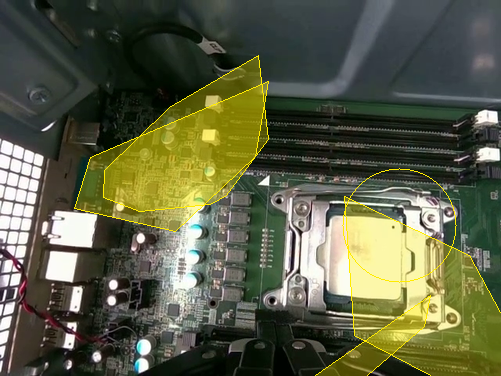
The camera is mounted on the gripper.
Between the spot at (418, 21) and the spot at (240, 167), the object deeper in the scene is the spot at (240, 167).
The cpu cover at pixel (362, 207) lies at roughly 172 millimeters from the camera.
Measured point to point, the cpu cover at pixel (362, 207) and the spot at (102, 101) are 168 millimeters apart.
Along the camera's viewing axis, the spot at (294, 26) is 135 millimeters out.
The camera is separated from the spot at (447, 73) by 154 millimeters.
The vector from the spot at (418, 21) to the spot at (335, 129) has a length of 69 millimeters.
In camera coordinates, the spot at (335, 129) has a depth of 181 millimeters.
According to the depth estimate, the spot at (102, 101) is 192 millimeters from the camera.
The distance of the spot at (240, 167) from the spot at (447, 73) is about 117 millimeters.
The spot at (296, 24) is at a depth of 134 millimeters.
